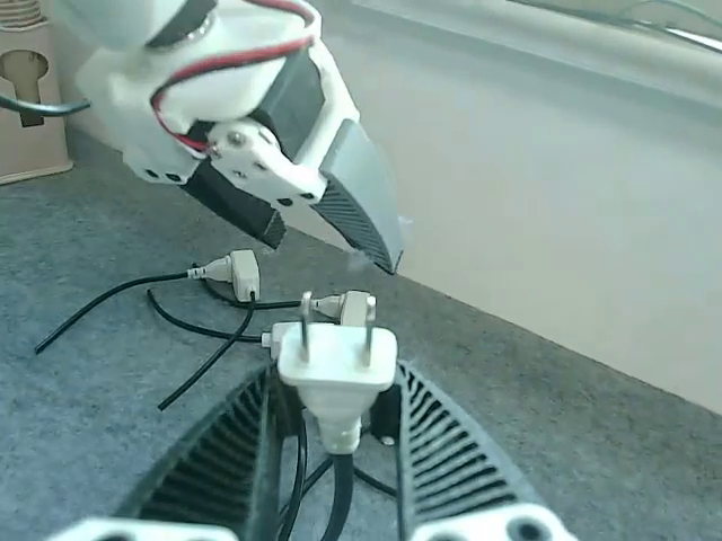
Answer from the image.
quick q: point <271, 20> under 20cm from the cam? Yep.
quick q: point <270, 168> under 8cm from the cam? Nope.
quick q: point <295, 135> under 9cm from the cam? Nope.
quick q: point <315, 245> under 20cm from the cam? Nope.
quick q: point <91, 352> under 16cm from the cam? Nope.
